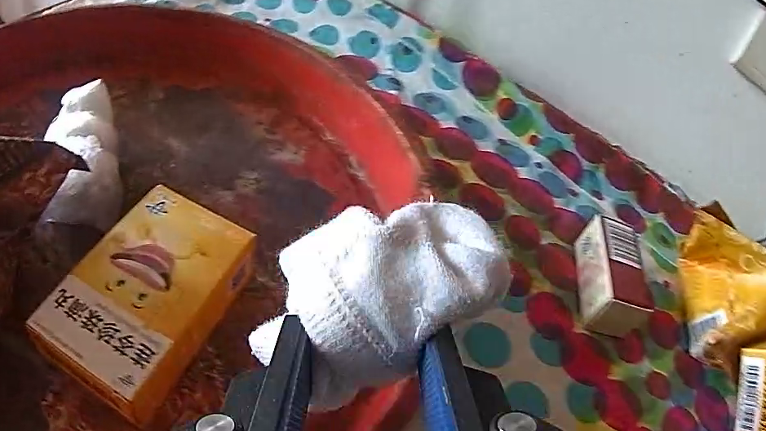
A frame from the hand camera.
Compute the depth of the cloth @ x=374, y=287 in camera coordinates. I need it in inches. 4.4 in
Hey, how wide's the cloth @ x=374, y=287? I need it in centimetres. 5.0 cm
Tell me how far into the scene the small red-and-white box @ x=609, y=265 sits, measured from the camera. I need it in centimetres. 24.0 cm
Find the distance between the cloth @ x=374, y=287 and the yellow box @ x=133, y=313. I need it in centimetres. 9.9 cm
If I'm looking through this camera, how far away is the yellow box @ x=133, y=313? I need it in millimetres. 161 mm
